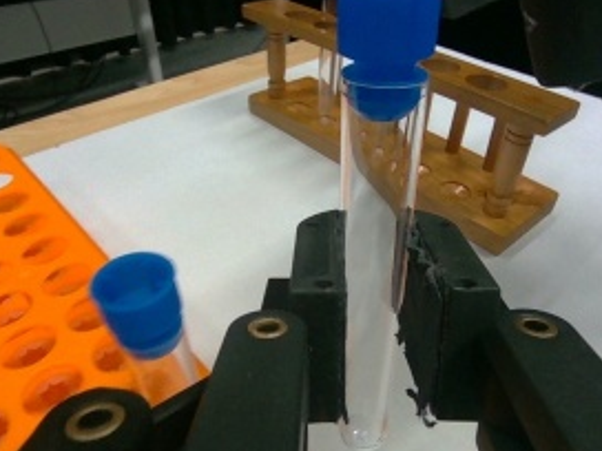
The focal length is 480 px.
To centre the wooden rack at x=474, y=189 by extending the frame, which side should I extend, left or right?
right

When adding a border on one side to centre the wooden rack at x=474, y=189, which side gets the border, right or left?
right

